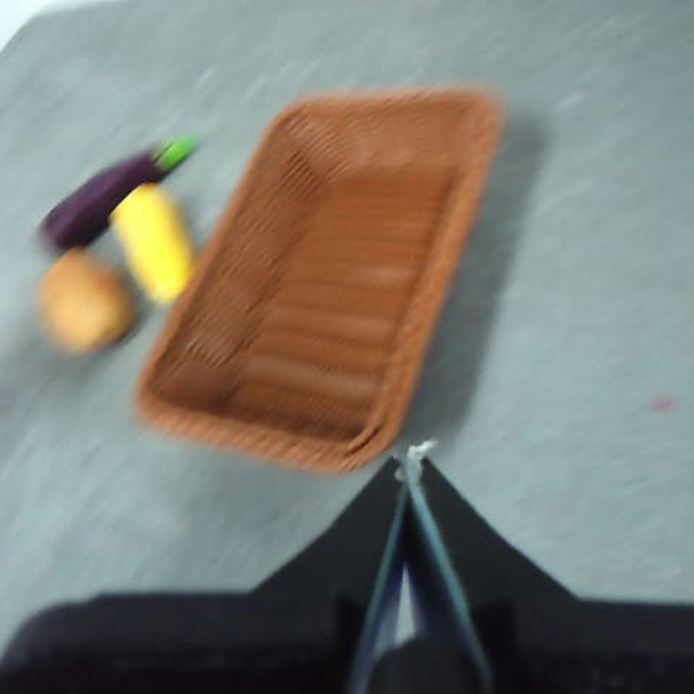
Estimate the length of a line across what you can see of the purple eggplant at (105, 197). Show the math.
True size ≈ 15.4 cm
Opposite edges: (51, 242), (181, 137)
Size in pixels = √((181 - 51)² + (242 - 137)²) = 167 px
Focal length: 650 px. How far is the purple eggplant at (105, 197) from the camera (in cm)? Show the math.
Depth = focal length · true size / size in pixels = 650 · 15.4 / 167 = 59.9 cm
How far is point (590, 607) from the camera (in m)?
0.058
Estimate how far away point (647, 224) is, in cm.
43.3
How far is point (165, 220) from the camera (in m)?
0.552
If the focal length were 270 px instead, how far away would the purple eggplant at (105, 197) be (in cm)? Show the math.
Depth = focal length · true size / size in pixels = 270 · 15.4 / 167 = 24.9 cm
